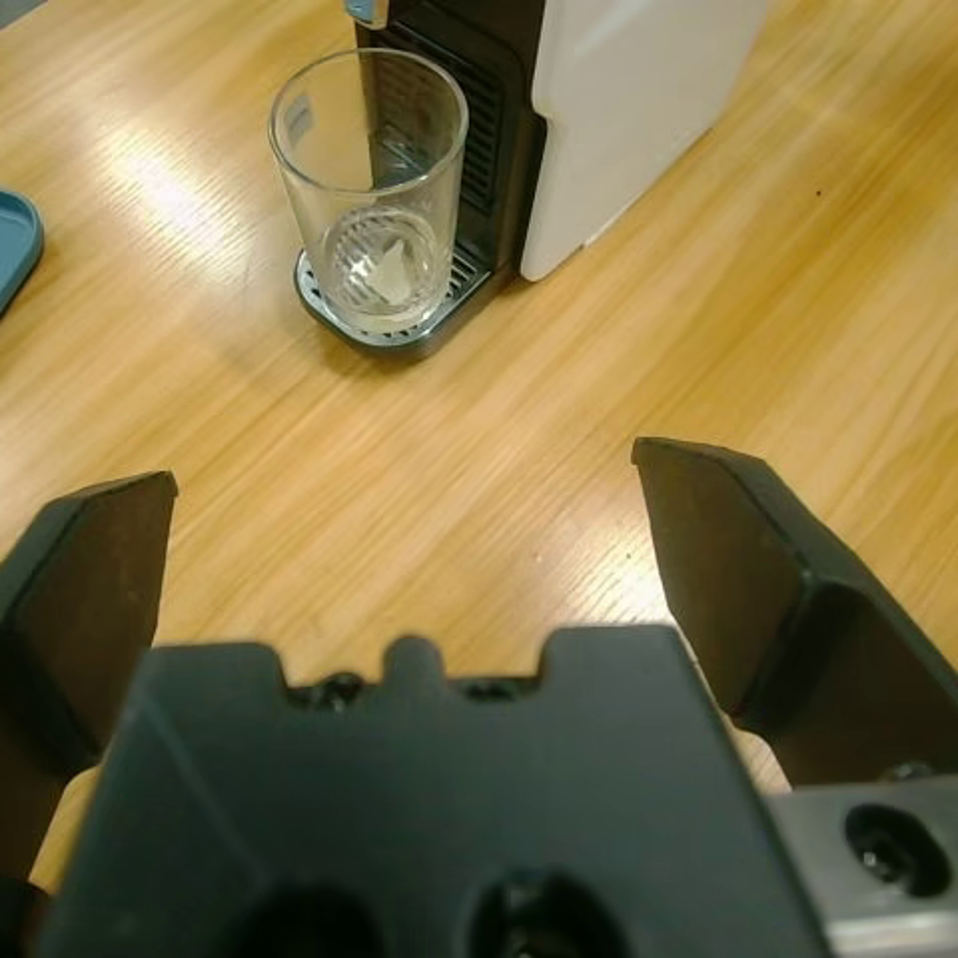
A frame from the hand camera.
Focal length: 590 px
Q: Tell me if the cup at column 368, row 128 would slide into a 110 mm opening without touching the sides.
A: Yes.
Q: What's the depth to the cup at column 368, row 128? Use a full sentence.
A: In this image, the depth of the cup at column 368, row 128 is roughly 254 mm.
